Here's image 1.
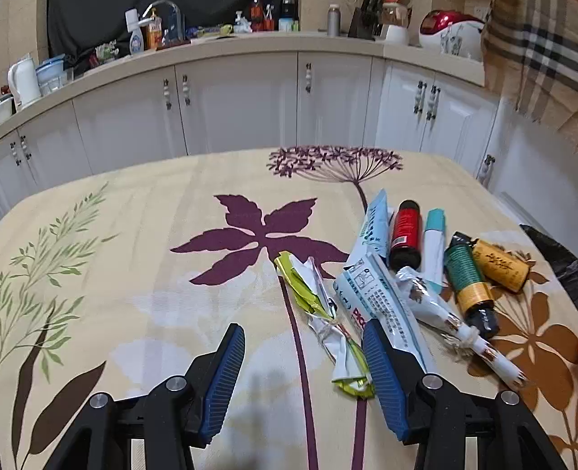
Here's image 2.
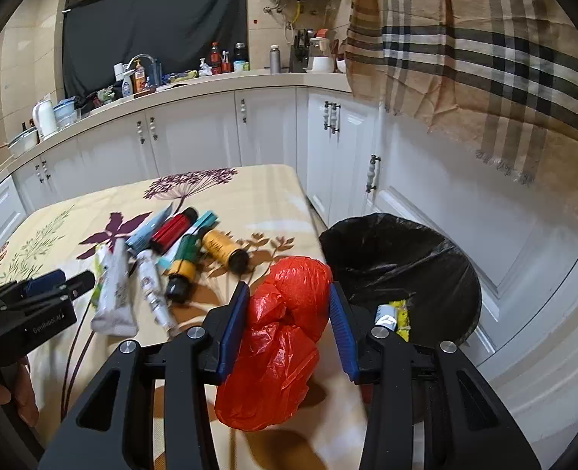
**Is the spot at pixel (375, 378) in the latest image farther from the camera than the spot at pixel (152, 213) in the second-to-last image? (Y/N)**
N

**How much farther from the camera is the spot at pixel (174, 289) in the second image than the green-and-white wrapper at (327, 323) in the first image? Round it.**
4 cm

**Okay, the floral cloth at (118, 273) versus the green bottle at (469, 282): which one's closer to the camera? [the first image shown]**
The green bottle

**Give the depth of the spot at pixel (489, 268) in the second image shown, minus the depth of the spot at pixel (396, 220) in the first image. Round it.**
11 cm

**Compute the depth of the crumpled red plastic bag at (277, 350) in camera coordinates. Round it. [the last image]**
10 cm

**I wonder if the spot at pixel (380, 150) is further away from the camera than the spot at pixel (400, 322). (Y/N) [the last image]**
Y

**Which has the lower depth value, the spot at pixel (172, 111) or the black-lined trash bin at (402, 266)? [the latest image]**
The black-lined trash bin at (402, 266)

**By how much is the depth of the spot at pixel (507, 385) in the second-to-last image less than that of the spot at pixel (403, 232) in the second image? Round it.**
29 cm

